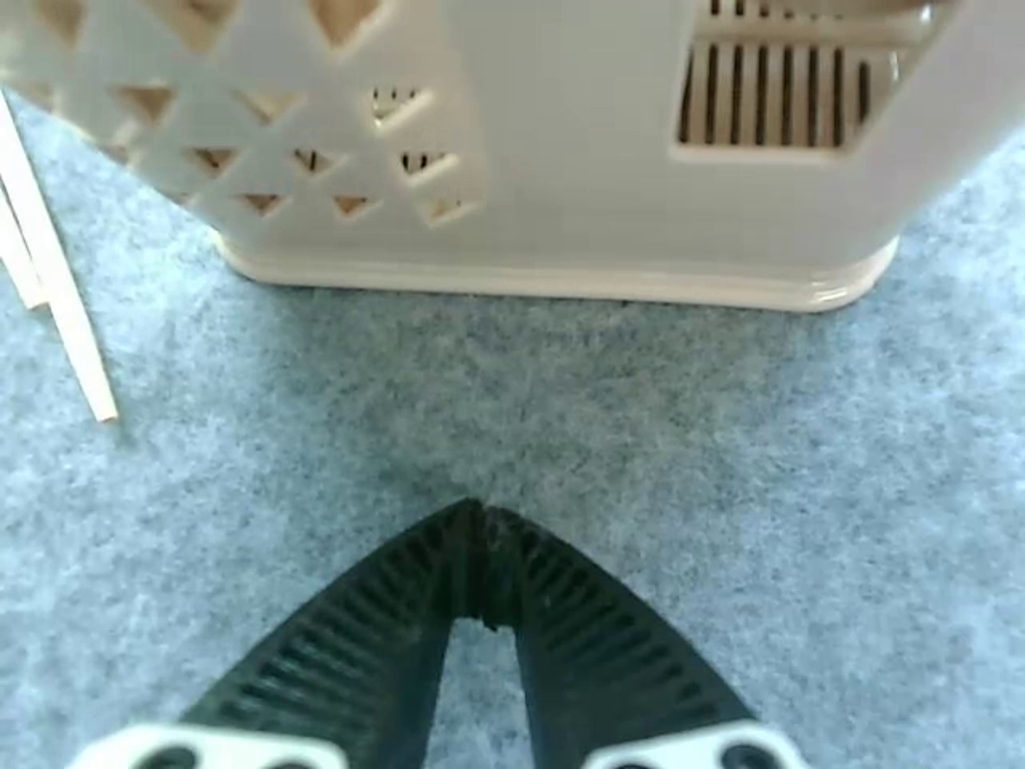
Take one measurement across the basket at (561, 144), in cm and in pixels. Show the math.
Actual size: about 12.4 cm
Opposite edges: (106, 155), (985, 155)
Size in the image = 985 - 106 = 879 px
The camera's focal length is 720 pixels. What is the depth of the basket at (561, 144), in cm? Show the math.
Distance = focal length * actual size / size in the image = 720 * 12.4 / 879 = 10.2 cm
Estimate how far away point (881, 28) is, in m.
0.15
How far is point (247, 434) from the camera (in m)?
0.15
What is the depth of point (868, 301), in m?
0.14
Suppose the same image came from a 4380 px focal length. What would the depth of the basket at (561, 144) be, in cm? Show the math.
Distance = focal length * actual size / size in the image = 4380 * 12.4 / 879 = 61.8 cm
